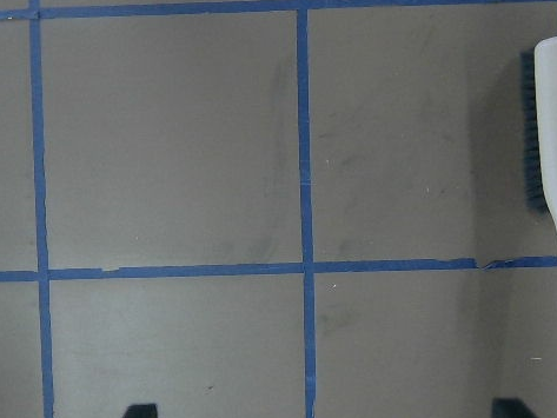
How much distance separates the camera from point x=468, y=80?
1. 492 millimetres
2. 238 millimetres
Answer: 1. 492 millimetres
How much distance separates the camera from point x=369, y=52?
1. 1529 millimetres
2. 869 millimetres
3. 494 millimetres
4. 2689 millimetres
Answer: 3. 494 millimetres
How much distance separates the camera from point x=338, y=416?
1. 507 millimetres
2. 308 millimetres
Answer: 1. 507 millimetres
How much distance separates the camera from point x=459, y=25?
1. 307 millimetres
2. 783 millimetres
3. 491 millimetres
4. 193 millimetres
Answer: 3. 491 millimetres
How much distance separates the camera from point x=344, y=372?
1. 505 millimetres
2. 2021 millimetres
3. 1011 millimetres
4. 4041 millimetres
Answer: 1. 505 millimetres
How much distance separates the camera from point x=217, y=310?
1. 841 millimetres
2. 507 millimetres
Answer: 2. 507 millimetres
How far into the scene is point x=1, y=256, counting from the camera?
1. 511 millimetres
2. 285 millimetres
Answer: 1. 511 millimetres
